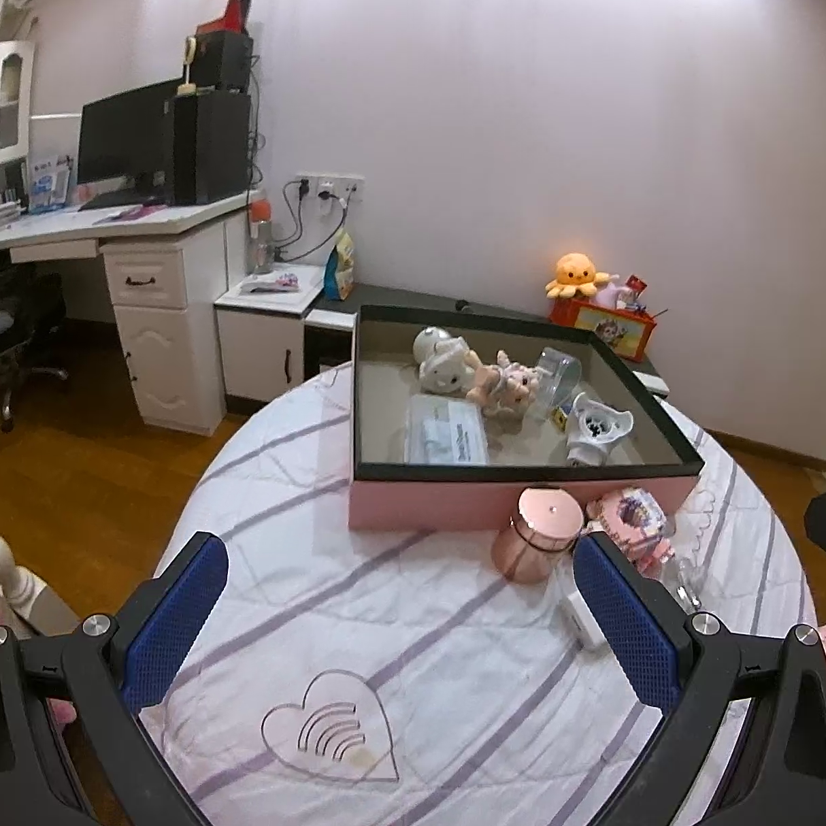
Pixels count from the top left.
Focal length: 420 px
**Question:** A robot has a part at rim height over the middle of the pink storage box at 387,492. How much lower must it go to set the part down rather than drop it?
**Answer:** 53mm

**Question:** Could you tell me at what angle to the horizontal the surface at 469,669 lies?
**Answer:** 0°

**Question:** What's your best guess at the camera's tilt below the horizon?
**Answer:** 36°

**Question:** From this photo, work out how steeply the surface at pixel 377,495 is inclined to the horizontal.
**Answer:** 88°

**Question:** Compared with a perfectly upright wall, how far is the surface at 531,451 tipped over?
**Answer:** 89°

